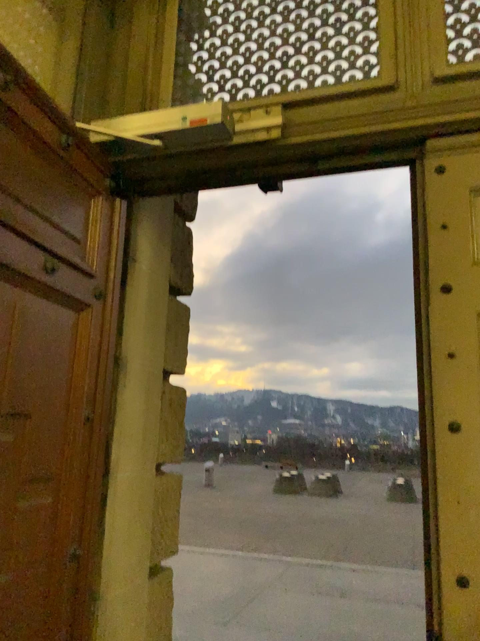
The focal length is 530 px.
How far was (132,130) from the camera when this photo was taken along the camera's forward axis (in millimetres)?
2312

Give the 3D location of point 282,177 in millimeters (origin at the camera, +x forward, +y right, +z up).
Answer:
(2479, 203, 632)

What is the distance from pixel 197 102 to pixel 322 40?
66 cm

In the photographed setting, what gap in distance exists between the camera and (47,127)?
76.2 inches

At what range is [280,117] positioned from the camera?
7.73 ft

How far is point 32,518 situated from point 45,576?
0.78 feet

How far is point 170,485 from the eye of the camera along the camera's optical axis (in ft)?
9.83

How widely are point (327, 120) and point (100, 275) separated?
120 cm

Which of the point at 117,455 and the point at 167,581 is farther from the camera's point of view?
the point at 167,581

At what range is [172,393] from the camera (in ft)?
10.2

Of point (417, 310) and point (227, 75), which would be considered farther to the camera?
point (227, 75)

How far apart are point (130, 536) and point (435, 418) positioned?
59.5 inches

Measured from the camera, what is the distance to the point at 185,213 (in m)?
3.27

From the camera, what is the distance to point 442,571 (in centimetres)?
185

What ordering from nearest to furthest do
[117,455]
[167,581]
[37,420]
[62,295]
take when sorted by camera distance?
1. [37,420]
2. [62,295]
3. [117,455]
4. [167,581]

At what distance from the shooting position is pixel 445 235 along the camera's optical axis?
82.5 inches

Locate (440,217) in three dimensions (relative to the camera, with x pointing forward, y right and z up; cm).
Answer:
(212, 80, 38)

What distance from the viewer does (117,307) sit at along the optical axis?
2.47 m

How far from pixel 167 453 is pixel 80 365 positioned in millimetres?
1032

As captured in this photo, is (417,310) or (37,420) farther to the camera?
(417,310)

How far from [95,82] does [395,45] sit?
1.44m

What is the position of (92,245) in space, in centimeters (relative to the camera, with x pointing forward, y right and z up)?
(227, -62, 29)

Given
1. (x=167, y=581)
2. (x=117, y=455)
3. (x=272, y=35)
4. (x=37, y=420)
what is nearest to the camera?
(x=37, y=420)
